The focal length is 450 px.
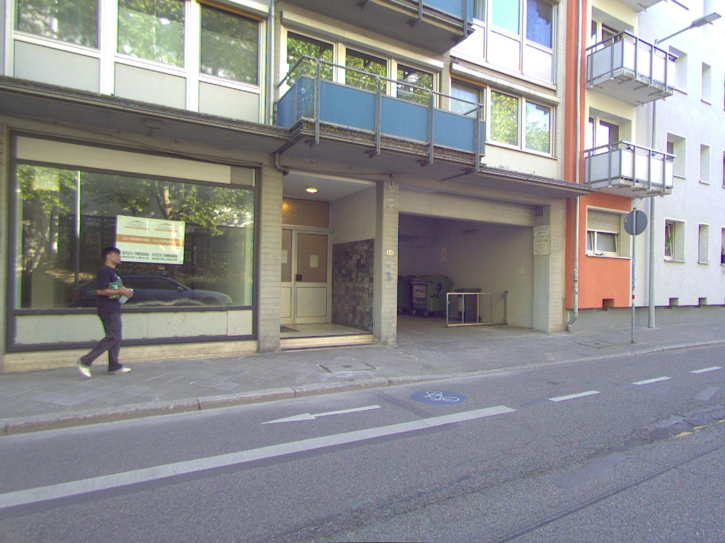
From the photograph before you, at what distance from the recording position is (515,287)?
13.1 m

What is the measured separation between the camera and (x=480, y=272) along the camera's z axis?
14.4m

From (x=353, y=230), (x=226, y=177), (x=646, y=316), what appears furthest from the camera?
(x=646, y=316)

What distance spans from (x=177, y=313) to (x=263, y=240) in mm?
1903

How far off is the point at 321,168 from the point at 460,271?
789cm

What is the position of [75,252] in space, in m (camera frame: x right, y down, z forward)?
(-11.33, -0.71, 18.14)

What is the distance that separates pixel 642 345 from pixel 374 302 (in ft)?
20.6

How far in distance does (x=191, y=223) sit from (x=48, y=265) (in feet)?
14.6

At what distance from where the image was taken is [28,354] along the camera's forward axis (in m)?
6.71

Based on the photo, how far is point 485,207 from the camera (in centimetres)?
1157

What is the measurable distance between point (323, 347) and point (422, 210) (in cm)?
409

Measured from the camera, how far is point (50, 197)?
11.1 metres

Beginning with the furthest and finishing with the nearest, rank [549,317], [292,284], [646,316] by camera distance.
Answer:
1. [646,316]
2. [549,317]
3. [292,284]

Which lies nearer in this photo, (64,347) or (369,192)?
(64,347)

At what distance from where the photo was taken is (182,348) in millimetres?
7729

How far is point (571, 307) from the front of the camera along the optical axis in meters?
11.9

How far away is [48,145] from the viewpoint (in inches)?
269

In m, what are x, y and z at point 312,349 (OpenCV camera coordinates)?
(-0.94, 1.41, 8.49)

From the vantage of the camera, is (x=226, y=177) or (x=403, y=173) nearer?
(x=226, y=177)

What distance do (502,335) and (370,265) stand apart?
3829mm

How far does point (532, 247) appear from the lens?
12347mm

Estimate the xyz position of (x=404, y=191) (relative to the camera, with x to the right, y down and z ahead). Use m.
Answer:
(0.98, -1.80, 10.38)

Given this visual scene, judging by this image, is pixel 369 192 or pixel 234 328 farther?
pixel 369 192
